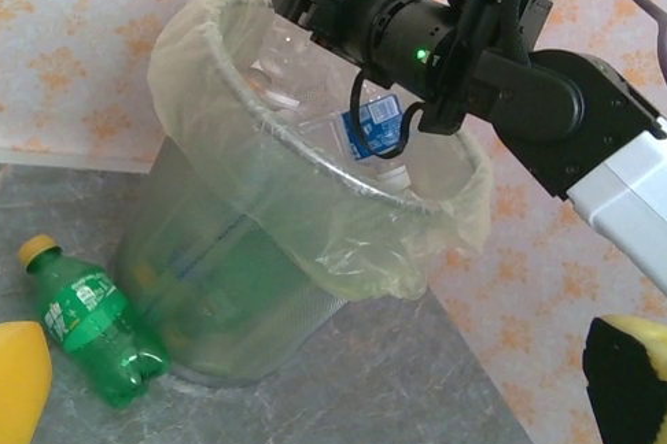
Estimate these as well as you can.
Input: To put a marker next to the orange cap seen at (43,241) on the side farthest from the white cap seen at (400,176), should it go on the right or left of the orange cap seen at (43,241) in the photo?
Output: Left
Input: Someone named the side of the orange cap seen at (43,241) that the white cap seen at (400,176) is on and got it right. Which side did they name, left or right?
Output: Right
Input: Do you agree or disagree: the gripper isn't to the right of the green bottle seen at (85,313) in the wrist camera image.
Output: Disagree
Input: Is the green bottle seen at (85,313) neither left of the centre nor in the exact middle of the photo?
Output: No
